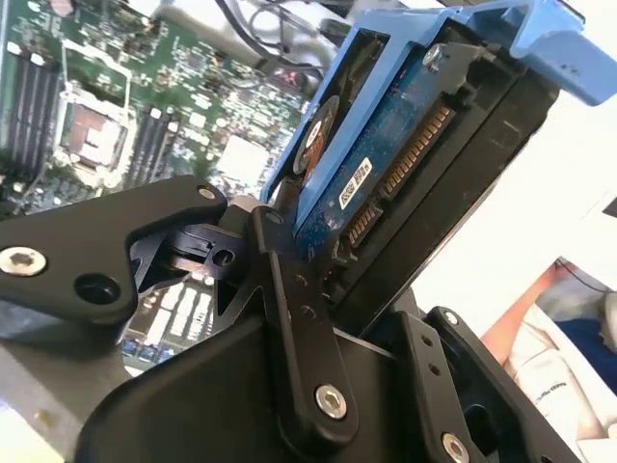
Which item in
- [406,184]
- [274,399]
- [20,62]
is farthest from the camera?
[20,62]

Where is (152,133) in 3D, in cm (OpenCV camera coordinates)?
(-17.3, -10.8, 42.6)

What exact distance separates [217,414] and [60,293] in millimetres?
33

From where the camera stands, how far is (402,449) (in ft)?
0.240

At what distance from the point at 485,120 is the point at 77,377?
93 millimetres

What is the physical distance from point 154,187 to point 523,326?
109.5 cm

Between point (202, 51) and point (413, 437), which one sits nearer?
point (413, 437)

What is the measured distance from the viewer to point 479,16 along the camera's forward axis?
0.288 ft

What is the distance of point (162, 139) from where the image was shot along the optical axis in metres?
0.430

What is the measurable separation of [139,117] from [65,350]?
1.336ft

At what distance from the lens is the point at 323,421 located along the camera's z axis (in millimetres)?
62

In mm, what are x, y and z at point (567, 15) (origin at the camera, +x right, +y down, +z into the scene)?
(49, -41, 72)

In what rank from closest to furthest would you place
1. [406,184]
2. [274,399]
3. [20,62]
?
[274,399]
[406,184]
[20,62]

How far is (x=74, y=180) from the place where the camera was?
0.452 meters

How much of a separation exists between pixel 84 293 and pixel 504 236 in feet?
1.881

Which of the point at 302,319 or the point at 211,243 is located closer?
the point at 302,319

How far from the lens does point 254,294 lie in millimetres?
95

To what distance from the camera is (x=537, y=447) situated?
0.082 metres

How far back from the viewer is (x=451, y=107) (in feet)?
0.290

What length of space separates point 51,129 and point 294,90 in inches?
10.81

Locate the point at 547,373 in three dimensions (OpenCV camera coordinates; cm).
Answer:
(57.9, 34.7, 91.0)

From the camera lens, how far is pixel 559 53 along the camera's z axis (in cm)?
7.2

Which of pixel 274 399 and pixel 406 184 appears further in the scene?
pixel 406 184
